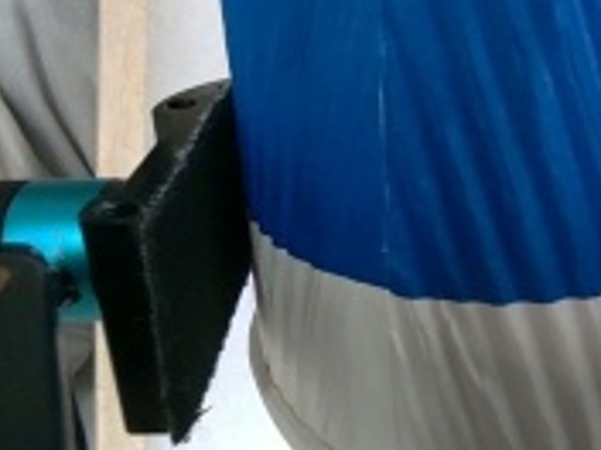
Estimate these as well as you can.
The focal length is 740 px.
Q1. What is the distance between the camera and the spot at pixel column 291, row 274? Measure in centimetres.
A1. Approximately 8.8 cm.

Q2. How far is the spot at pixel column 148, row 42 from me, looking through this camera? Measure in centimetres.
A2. I'd say 21.4 cm.

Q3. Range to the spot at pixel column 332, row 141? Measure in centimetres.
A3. The camera is 7.7 cm from the spot at pixel column 332, row 141.

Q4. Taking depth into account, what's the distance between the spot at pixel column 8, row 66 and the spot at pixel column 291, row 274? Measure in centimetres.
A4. They're about 25.1 cm apart.

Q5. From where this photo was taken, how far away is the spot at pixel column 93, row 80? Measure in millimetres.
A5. Estimated at 304 mm.

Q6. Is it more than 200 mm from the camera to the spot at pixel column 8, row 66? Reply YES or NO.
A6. YES

